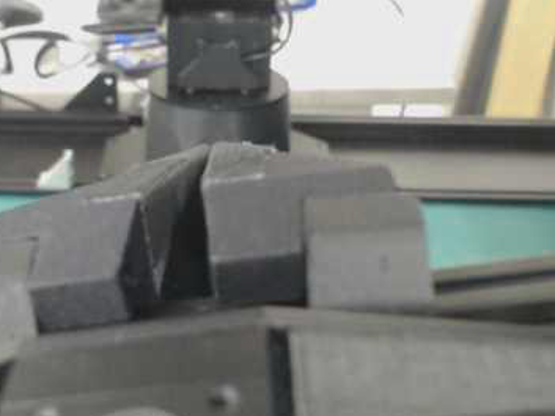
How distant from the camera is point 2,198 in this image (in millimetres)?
741

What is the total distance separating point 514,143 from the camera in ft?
3.085

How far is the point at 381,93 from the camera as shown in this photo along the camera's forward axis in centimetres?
113.4

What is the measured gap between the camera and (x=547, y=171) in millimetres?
893

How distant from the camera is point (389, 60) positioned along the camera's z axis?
4.017 feet
